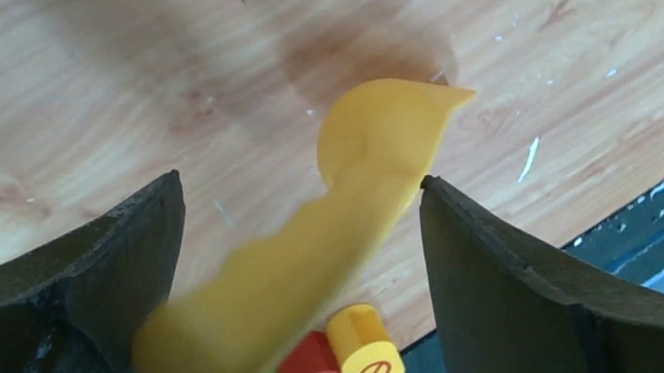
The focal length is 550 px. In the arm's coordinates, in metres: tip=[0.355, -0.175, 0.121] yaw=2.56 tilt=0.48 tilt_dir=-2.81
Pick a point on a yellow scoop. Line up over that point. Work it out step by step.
Yellow scoop: pixel (213, 338)
Spot straight below the gripper: (228, 43)
Gap right in the image ≈ -0.032 m
Gap up in the image ≈ -0.003 m
Image right, in the arm's axes = (cos(yaw), sin(yaw)) = (cos(2.56), sin(2.56)) = (-0.836, 0.549)
Image up, in the arm's axes = (-sin(yaw), cos(yaw)) = (-0.549, -0.836)
Move = gap right · image right + gap up · image up = -0.032 · (-0.836, 0.549) + (-0.003) · (-0.549, -0.836) = (0.028, -0.015) m
Goal = tip + move = (0.355, -0.175) + (0.028, -0.015) = (0.383, -0.190) m
Distance to move = √(0.028² + (-0.015)²) = 0.032 m
Lined up to begin with (within 0.02 m)? 0.032 ≥ 0.02, so no
